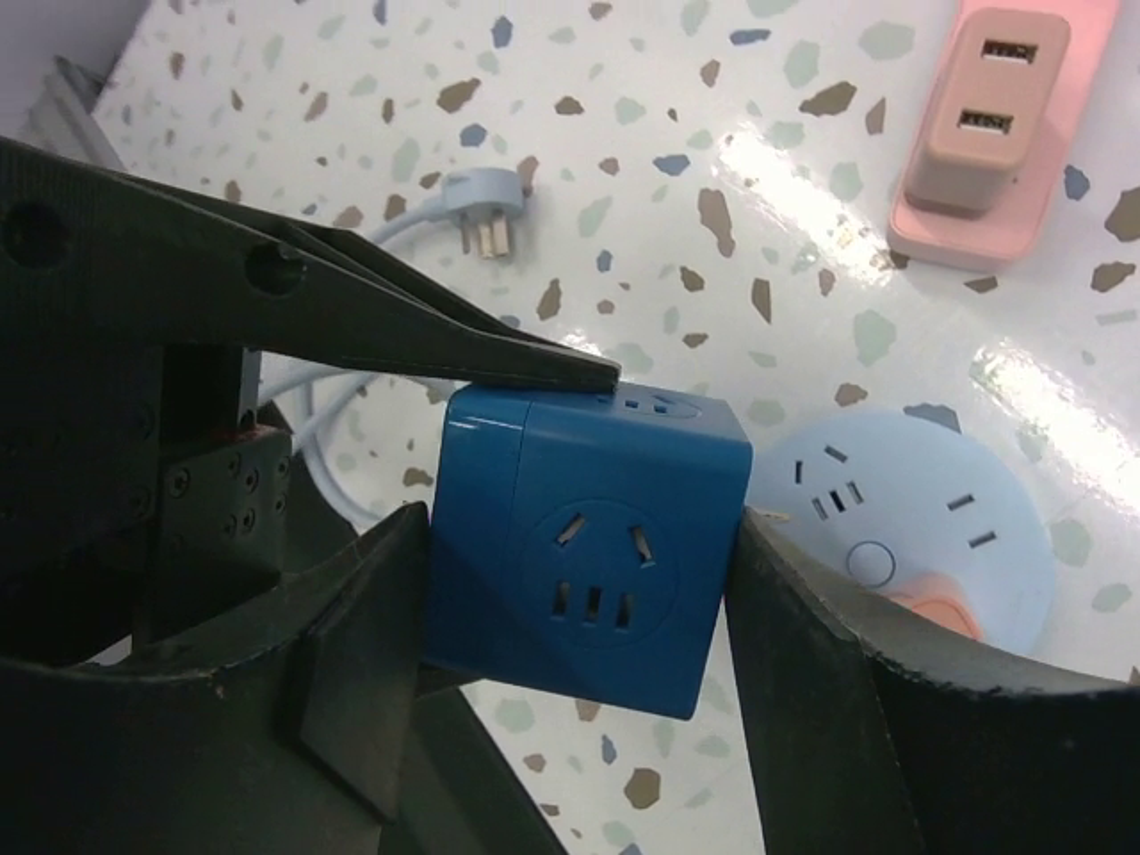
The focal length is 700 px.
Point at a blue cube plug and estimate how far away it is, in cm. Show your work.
Position in the image: (588, 515)
Edges: (435, 507), (727, 565)
Apparent span = √((727 − 435)² + (565 − 507)²) = 298 px
Real span ≈ 5.6 cm
Distance = focal length × real span / apparent span = 700 × 5.6 / 298 = 13.2 cm
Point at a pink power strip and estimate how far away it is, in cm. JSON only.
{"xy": [984, 244], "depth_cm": 21.7}
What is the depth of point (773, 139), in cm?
27.7
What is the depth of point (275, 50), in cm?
41.5
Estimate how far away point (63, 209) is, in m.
0.080
